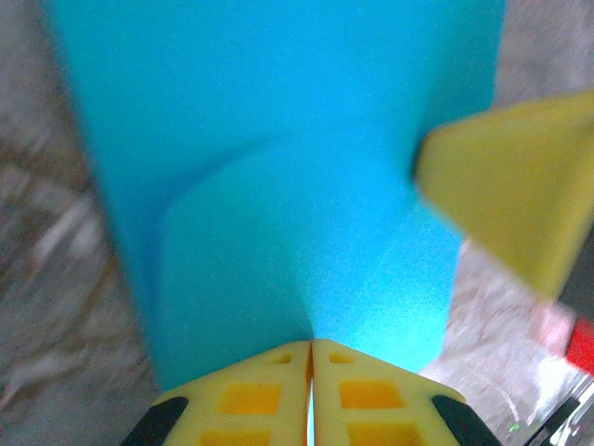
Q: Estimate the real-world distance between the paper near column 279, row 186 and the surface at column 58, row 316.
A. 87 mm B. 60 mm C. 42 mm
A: C. 42 mm
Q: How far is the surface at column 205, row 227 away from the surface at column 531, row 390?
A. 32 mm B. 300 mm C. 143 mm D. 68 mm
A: B. 300 mm
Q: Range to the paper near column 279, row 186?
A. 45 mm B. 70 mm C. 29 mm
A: B. 70 mm
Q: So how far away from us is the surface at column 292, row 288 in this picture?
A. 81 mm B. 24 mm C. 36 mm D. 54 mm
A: A. 81 mm
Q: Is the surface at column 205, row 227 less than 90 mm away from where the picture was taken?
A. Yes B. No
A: A. Yes
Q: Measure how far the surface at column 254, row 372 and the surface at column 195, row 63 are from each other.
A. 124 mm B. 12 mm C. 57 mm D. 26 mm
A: C. 57 mm
